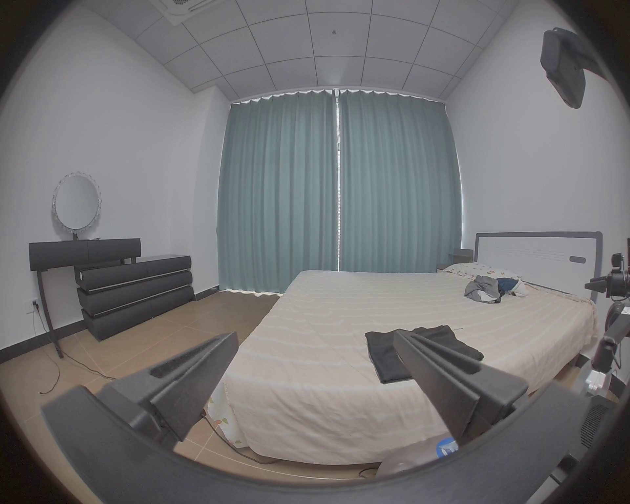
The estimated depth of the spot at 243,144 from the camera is 2.04 metres.
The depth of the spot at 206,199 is 1.90 metres.
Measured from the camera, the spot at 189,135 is 1.62 metres away.
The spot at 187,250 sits 1.72 metres from the camera.
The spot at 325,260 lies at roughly 2.05 metres from the camera.
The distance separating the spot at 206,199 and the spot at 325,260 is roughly 1.69 metres.
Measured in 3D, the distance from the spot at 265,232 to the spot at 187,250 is 0.99 metres.
